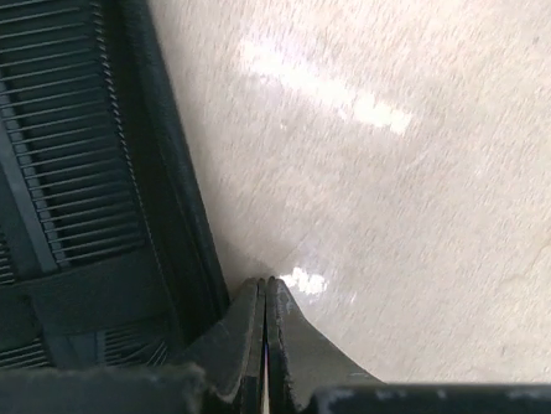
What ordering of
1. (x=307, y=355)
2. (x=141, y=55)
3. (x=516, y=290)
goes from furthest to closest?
(x=516, y=290) > (x=141, y=55) > (x=307, y=355)

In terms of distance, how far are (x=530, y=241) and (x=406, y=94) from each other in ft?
0.224

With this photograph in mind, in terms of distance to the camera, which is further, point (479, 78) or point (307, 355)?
point (479, 78)

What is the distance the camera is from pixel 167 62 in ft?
0.408

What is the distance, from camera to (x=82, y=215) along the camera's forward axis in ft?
0.417

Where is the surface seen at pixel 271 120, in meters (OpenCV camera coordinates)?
(-0.001, -0.023, 0.134)

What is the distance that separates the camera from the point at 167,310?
13.8 centimetres

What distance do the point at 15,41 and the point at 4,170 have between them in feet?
0.102

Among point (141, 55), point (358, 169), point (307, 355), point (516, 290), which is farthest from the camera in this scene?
point (516, 290)

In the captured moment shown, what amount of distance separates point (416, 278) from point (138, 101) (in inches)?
3.97

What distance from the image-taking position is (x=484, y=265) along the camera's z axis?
0.161 meters

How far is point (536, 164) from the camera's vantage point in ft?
0.500

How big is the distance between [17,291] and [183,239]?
0.152 feet

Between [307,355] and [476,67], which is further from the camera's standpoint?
[476,67]

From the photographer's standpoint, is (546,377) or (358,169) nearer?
(358,169)

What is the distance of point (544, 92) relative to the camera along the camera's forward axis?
0.145 meters

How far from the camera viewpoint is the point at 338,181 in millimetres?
143

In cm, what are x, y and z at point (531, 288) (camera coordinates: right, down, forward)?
(8.9, 2.8, 16.8)

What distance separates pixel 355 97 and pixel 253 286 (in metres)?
0.059

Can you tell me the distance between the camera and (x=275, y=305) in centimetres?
11.6

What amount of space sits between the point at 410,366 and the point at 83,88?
13.7 cm

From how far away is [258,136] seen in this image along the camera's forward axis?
0.134 metres

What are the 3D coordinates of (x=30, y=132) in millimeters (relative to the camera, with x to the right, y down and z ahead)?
(-61, -18, 120)
